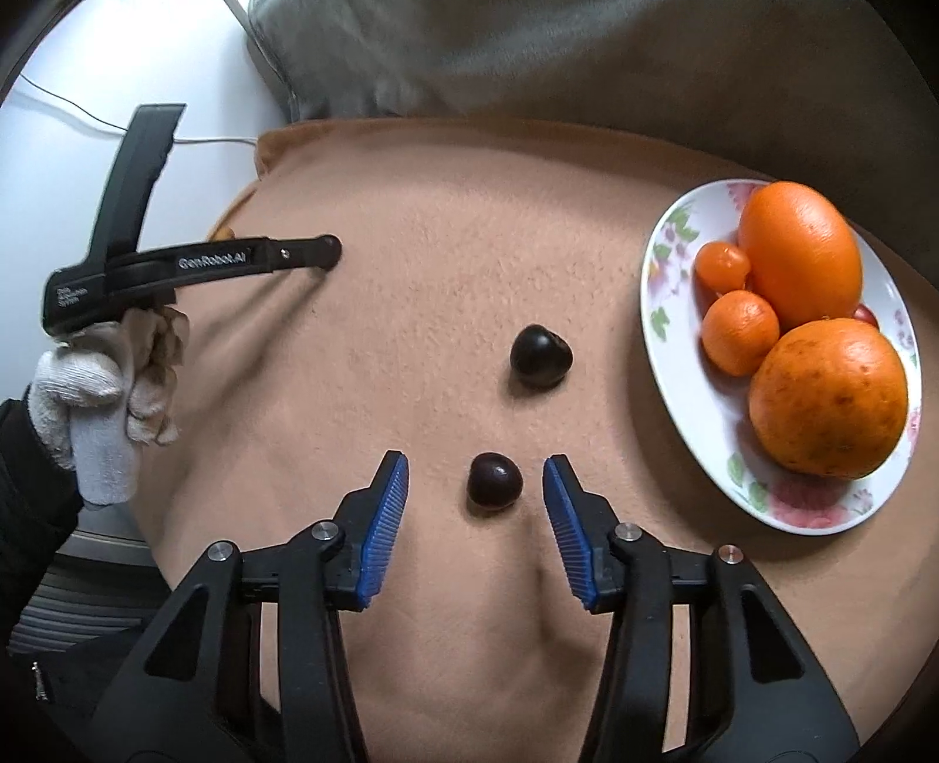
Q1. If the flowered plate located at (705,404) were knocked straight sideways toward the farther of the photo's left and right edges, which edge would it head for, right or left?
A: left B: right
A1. A: left

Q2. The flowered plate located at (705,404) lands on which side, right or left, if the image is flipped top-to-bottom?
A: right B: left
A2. A: right

